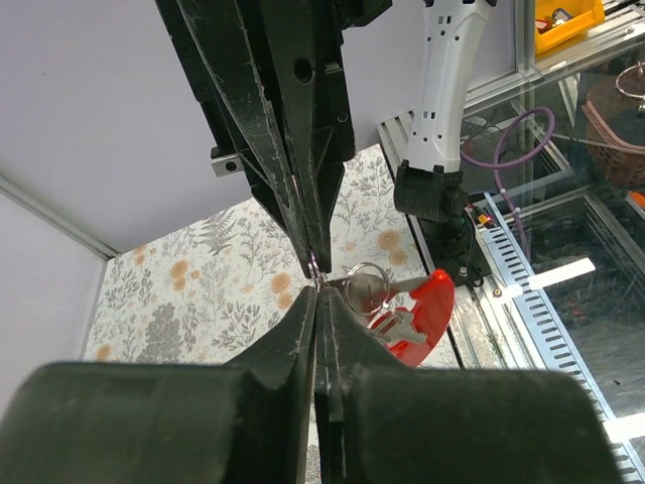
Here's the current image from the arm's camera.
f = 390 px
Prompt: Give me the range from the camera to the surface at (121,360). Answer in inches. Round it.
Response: 29 in

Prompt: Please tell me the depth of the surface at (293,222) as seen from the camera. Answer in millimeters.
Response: 155 mm

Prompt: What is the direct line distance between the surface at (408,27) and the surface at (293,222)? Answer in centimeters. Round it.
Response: 66 cm

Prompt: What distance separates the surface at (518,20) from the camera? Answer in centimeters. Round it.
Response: 67 cm

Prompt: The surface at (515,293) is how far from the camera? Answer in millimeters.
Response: 520 mm

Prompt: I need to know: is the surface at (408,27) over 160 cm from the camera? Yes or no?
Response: no

